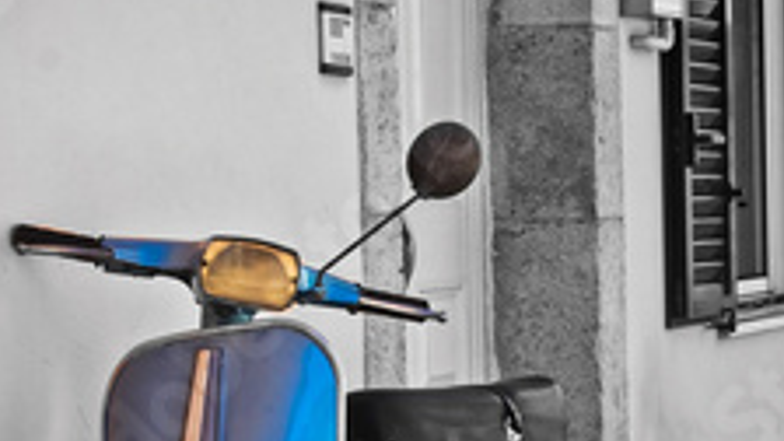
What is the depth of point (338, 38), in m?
6.582
